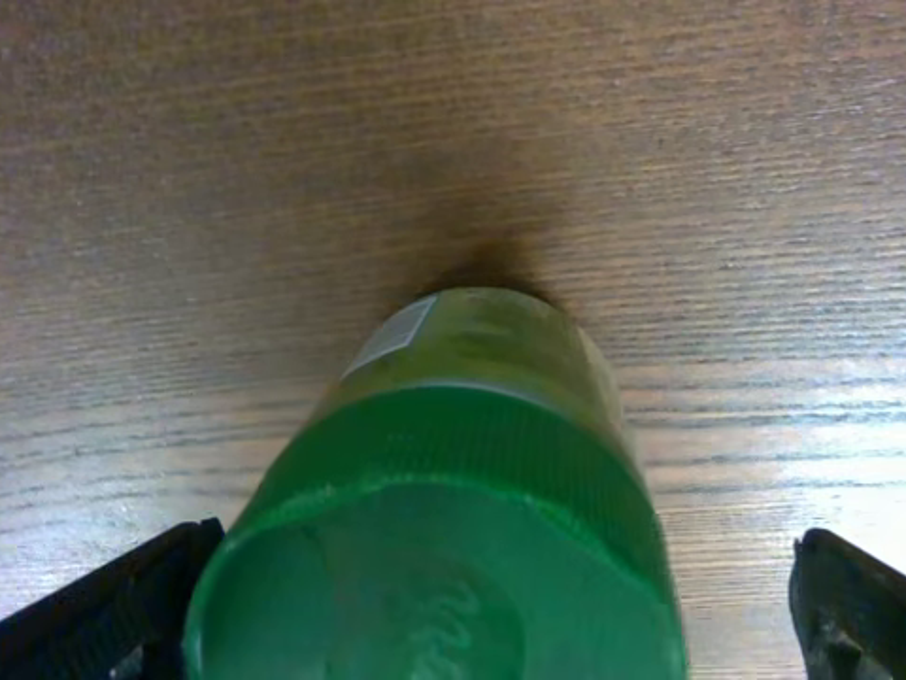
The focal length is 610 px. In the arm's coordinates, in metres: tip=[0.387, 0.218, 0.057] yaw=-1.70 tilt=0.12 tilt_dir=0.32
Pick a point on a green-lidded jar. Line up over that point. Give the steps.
Green-lidded jar: pixel (461, 493)
Where the gripper would land: (493, 562)
Error right in the picture ≈ -0.002 m
Error up in the picture ≈ 0.023 m
Picture right, in the arm's axes = (cos(yaw), sin(yaw)) = (cos(-1.70), sin(-1.70)) = (-0.129, -0.992)
Picture up, in the arm's axes = (-sin(yaw), cos(yaw)) = (0.992, -0.129)
Move = error right * picture right + error up * picture up = -0.002 * (-0.129, -0.992) + 0.023 * (0.992, -0.129) = (0.023, -0.001) m
New position = tip + move = (0.387, 0.218) + (0.023, -0.001) = (0.410, 0.217) m
Distance to move = sqrt(0.023^2 + (-0.001)^2) = 0.023 m
Lined up already (within 0.02 m)? 0.023 >= 0.02, so no
